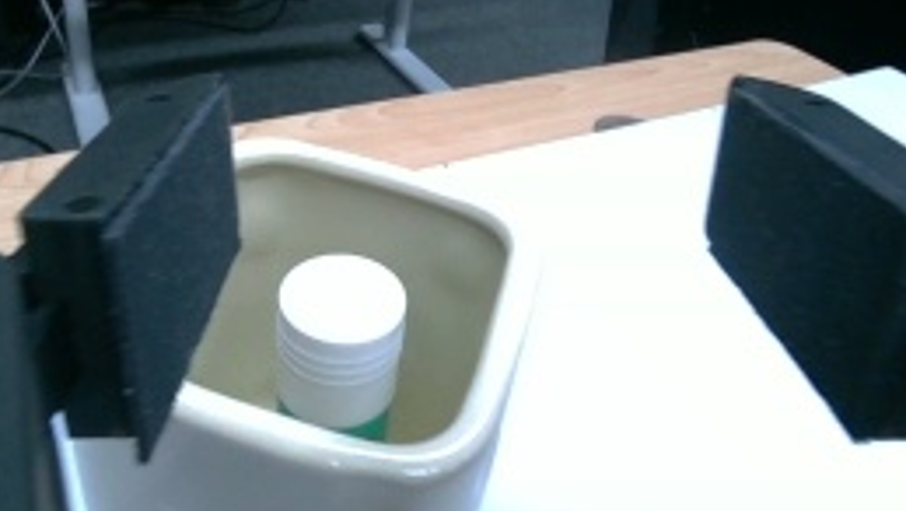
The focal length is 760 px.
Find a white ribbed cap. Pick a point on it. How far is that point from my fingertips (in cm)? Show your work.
Where the fingertips would meet: at (486, 175), depth ≈ 11.2 cm
White ribbed cap: at (337, 327), depth ≈ 14.7 cm
Ahead = object depth - fingertip depth = 14.7 - 11.2 = 3.5 cm
Right of the fingertips ≈ -2.6 cm
Down from the fingertips ≈ 3.0 cm
Straight-line distance = √(ahead² + right² + down²) = √(3.5² + (-2.6)² + 3.0²) = 5.3 cm
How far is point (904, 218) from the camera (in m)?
0.078
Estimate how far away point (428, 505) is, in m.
0.122
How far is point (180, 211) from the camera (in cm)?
8.8
